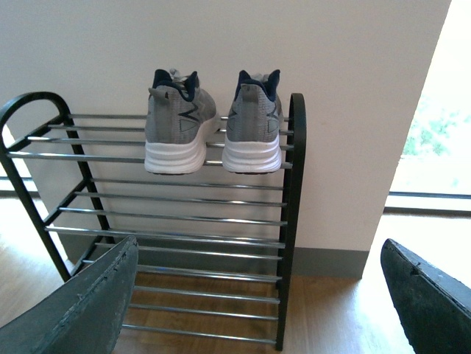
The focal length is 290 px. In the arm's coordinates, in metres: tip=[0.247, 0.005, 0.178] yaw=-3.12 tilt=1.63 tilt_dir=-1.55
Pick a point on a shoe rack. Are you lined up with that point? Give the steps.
Shoe rack: pixel (295, 185)
Spot straight below the gripper: below the image
Error right in the image ≈ 0.078 m
Error up in the image ≈ 0.313 m
Image right, in the arm's axes = (cos(yaw), sin(yaw)) = (cos(-3.12), sin(-3.12)) = (-1.000, -0.022)
Image up, in the arm's axes = (-sin(yaw), cos(yaw)) = (0.022, -1.000)
Move = error right * image right + error up * image up = 0.078 * (-1.000, -0.022) + 0.313 * (0.022, -1.000) = (-0.071, -0.315) m
Goal = tip + move = (0.247, 0.005) + (-0.071, -0.315) = (0.176, -0.310) m
Length of the move = sqrt((-0.071)^2 + (-0.315)^2) = 0.323 m
Lined up (within 0.02 m)? 0.323 >= 0.02, so no
